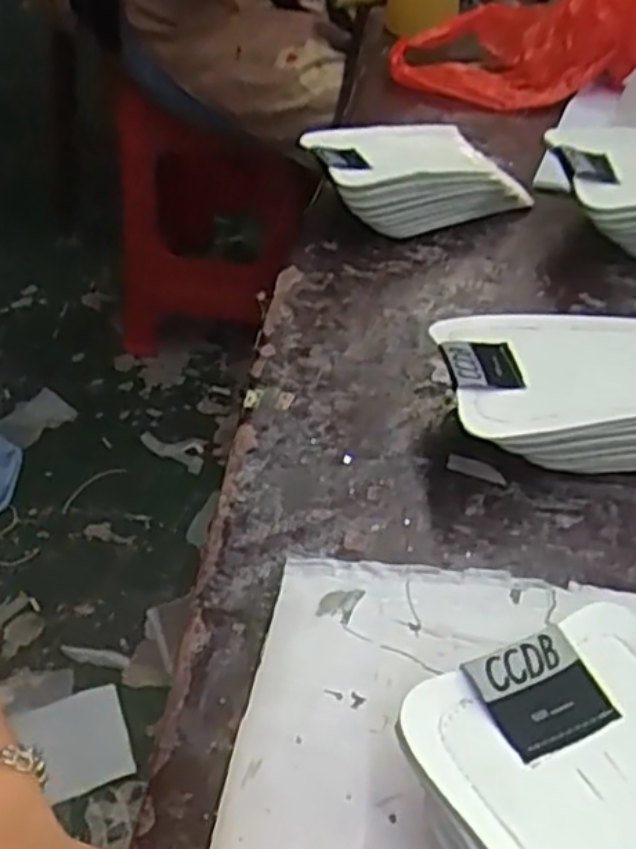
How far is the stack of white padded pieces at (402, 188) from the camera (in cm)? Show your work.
Edges: (300, 138), (533, 203)
Actual span: about 15.8 cm
Apparent span = sqrt((533 - 300)^2 + (203 - 138)^2) = 242 px
Focal length: about 850 px
Distance = focal length * actual span / apparent span = 850 * 15.8 / 242 = 55.5 cm
